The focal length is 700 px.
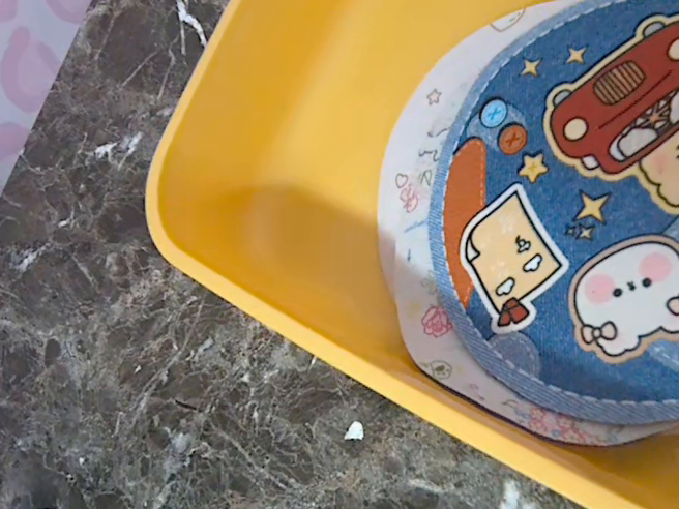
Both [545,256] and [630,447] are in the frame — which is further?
[545,256]

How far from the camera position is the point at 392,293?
0.347 meters

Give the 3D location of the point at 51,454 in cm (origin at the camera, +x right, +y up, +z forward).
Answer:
(-17.5, -11.7, 44.4)

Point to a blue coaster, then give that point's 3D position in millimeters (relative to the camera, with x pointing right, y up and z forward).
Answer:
[660, 197], at (131, 21, 271)

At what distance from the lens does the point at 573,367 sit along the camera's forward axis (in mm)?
264

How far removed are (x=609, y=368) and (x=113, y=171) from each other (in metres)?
0.367

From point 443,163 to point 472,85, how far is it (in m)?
0.038

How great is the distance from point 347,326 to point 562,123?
0.442 feet

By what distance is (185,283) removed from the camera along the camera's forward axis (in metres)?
0.433

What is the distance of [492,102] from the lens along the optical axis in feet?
1.063

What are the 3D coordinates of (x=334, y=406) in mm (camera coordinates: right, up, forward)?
(-1, -72, 351)

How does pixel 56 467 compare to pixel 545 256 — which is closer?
pixel 545 256

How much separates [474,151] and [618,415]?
0.430 ft

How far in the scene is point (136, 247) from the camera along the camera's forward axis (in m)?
0.466

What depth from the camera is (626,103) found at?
0.955 ft

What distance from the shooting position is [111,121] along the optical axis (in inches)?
20.56

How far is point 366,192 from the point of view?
1.245 ft

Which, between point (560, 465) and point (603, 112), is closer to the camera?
point (560, 465)
